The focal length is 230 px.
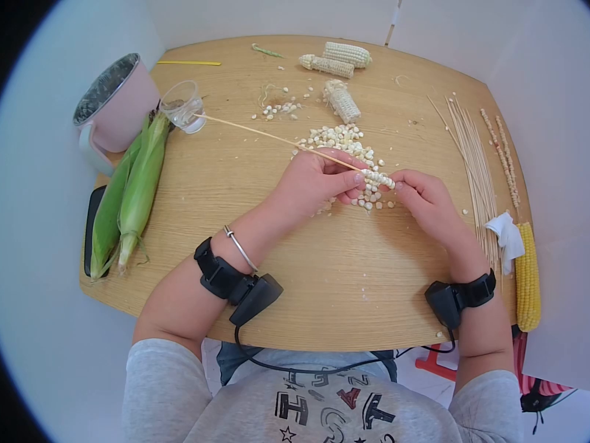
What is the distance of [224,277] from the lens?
8.83 inches

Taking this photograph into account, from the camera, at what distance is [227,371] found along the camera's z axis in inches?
14.47

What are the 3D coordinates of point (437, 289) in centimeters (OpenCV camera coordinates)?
(17.9, 8.7, 23.8)

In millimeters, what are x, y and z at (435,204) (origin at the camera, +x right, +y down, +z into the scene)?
(156, -20, 219)

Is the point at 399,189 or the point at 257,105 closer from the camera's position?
the point at 399,189

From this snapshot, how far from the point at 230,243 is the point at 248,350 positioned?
0.267 m

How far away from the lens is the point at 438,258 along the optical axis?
27.7 centimetres

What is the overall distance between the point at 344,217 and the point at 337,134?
0.424 ft

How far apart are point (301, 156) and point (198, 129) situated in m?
0.228

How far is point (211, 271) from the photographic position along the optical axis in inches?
8.64

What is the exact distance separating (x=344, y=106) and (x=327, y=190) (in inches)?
6.93

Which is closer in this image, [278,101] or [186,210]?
[186,210]

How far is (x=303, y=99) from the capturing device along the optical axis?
0.351 metres

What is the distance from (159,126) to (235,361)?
44.4 cm

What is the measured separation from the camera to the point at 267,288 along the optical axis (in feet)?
0.800

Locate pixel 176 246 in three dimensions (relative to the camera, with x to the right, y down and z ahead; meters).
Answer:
(-0.173, 0.035, 0.298)

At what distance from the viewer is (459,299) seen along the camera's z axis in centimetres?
22.3

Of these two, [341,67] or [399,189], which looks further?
[341,67]

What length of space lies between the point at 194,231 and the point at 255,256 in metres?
0.126

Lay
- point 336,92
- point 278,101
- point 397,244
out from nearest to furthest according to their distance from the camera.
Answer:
point 397,244, point 336,92, point 278,101

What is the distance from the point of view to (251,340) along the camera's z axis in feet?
0.867

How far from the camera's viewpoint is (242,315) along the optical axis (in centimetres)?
24.2

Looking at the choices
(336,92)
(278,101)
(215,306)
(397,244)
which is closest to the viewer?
(215,306)
